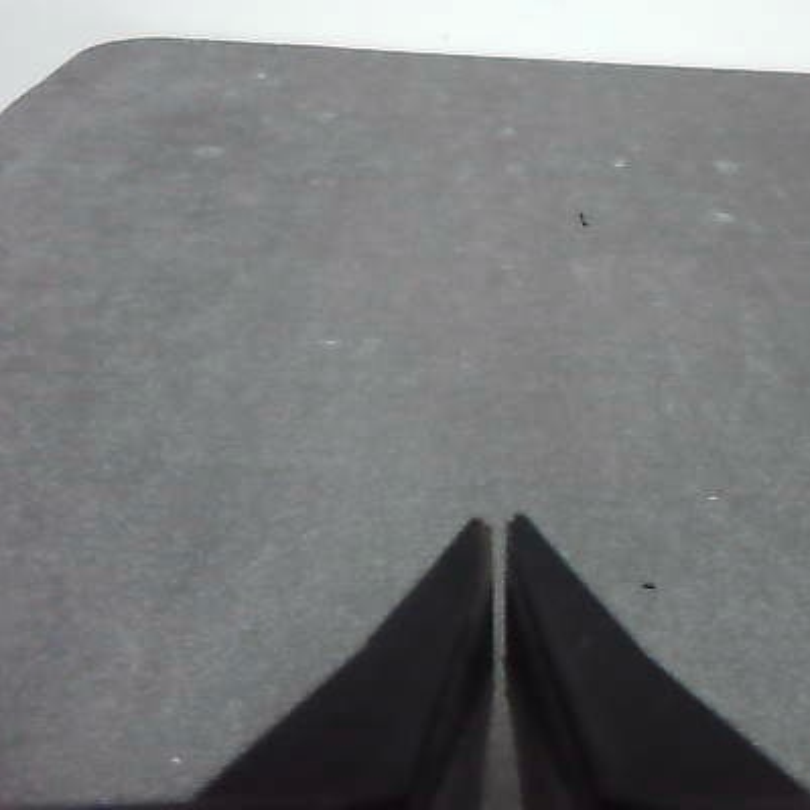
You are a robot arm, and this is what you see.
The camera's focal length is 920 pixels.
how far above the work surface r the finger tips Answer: Around 0.119 m.
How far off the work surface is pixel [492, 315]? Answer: Around 0.000 m.
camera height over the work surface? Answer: Around 0.211 m.
